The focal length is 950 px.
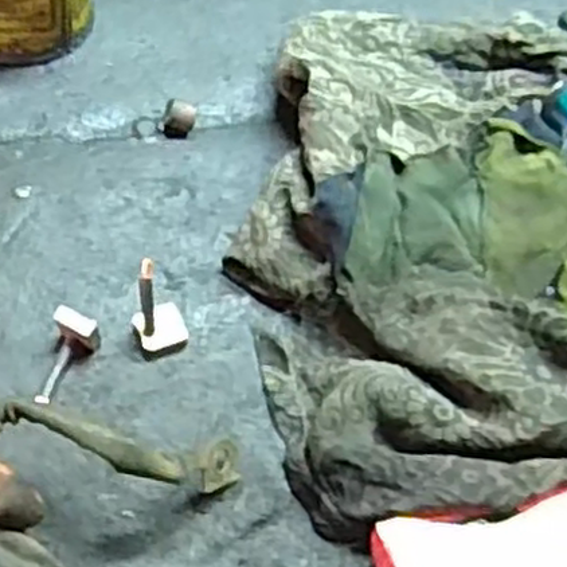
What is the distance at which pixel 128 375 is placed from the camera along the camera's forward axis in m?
0.39

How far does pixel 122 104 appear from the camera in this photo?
0.47 m

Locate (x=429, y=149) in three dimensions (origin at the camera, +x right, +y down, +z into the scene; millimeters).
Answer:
(67, -63, 455)

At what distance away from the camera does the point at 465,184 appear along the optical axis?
44.0cm

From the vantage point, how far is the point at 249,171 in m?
0.46

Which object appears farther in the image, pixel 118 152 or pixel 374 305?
pixel 118 152

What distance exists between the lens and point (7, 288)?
407 millimetres

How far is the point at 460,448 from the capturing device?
0.35 metres

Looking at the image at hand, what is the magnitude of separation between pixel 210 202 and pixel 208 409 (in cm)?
10.4

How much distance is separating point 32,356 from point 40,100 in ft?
0.47

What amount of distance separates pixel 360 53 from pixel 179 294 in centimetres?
17.3

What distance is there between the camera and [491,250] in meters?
0.41

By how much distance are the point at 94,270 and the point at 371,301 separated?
0.12m

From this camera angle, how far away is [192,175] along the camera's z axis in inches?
17.76

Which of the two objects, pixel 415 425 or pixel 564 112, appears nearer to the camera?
pixel 415 425

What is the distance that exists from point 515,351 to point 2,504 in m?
0.20

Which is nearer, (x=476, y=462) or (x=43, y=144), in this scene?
(x=476, y=462)

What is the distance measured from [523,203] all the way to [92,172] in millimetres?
194

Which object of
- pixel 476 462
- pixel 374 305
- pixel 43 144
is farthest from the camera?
pixel 43 144

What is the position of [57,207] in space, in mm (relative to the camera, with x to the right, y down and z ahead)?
(-105, -35, 431)

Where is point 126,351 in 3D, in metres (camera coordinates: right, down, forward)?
(-0.066, 0.028, 0.398)

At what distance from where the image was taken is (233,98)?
0.48m

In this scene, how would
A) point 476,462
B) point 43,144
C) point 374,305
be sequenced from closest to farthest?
point 476,462 < point 374,305 < point 43,144
